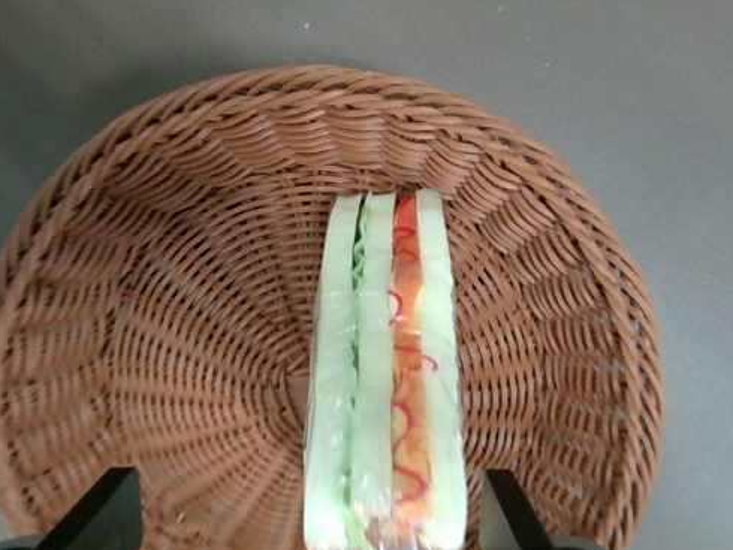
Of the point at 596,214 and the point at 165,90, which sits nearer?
the point at 596,214

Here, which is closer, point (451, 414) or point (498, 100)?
point (451, 414)

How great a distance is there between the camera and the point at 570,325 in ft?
0.86

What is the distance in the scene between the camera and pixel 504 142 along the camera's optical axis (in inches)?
9.06

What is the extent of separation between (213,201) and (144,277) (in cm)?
5.0

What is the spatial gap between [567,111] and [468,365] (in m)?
0.13

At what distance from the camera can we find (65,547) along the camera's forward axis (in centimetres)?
11.0

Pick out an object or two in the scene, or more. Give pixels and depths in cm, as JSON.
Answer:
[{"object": "woven basket", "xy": [147, 314], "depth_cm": 27.9}]

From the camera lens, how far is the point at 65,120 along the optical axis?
277 millimetres

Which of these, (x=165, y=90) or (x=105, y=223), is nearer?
(x=105, y=223)

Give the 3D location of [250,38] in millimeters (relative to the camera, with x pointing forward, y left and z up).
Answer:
(272, 54, 110)

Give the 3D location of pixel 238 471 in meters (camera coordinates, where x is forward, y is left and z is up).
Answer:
(0.294, 0.066, -0.101)

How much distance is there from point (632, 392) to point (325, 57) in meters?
0.20

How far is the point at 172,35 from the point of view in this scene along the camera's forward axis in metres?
0.27

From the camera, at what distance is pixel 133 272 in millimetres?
278

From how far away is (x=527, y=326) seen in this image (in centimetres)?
28.2

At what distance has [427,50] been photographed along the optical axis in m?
0.27

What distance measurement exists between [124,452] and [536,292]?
8.67 inches
